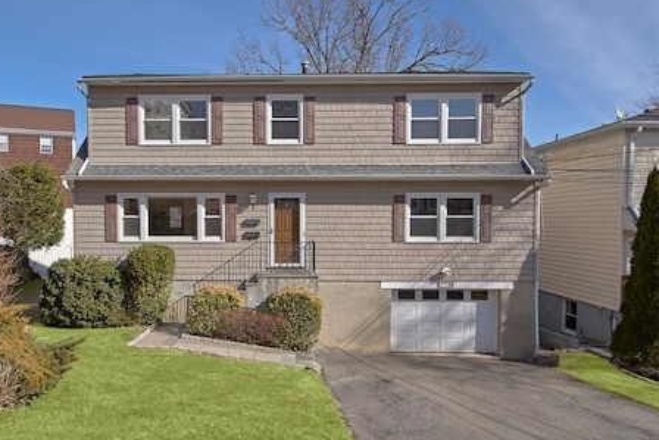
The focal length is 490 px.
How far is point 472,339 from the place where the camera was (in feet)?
46.6

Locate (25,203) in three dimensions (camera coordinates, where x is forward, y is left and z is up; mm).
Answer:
(16581, 10857, 583)

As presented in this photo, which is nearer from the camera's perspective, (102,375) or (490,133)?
(102,375)

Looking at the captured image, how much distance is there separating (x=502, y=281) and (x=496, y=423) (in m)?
6.86

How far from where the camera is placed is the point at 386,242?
13.7 meters

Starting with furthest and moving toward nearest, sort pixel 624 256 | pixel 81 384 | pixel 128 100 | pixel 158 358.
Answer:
pixel 624 256 → pixel 128 100 → pixel 158 358 → pixel 81 384

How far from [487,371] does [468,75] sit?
768cm

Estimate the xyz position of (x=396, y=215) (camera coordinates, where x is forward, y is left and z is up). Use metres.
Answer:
(13.72, -1.80, 0.12)

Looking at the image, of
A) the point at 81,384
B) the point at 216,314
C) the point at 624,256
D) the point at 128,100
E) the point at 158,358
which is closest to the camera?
the point at 81,384

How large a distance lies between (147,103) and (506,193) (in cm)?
1027

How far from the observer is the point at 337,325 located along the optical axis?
13601 mm

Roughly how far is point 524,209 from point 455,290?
2.90 m

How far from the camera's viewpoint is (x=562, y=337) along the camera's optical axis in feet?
55.9

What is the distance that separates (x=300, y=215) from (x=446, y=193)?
405cm

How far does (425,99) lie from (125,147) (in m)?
8.52

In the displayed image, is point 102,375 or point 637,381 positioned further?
point 637,381

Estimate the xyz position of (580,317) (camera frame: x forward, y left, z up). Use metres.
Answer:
(17.77, -8.57, -3.35)

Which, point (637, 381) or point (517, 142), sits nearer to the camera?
point (637, 381)

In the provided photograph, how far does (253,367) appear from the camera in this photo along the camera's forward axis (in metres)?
9.04

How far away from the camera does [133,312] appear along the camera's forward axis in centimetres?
1193

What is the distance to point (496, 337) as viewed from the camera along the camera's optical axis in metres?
14.2

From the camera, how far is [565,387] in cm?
1058

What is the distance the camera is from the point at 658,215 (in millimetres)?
12726
